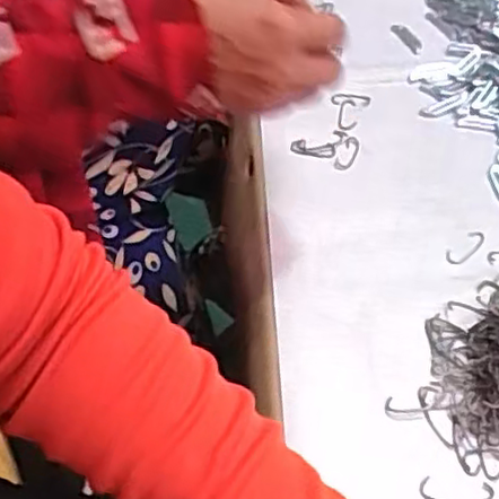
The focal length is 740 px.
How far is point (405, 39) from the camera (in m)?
0.636
